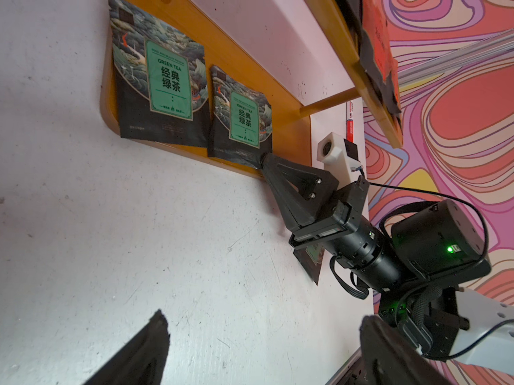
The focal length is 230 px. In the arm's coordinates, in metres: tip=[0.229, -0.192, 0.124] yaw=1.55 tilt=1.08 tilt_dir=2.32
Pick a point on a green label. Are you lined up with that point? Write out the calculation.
Green label: pixel (169, 82)
Going straight down, the gripper lands at: (138, 295)
Gap right in the image ~ 0.000 m
Gap up in the image ~ 0.152 m
Image right, in the arm's axes = (cos(yaw), sin(yaw)) = (cos(1.55), sin(1.55)) = (0.021, 1.000)
Image up, in the arm's axes = (-sin(yaw), cos(yaw)) = (-1.000, 0.021)
Move = gap right * image right + gap up * image up = 0.000 * (0.021, 1.000) + 0.152 * (-1.000, 0.021) = (-0.152, 0.003) m
Target = tip + move = (0.229, -0.192) + (-0.152, 0.003) = (0.077, -0.189) m
Distance to move = sqrt((-0.152)**2 + 0.003**2) = 0.152 m
Lined up (within 0.02 m)? 0.152 >= 0.02, so no
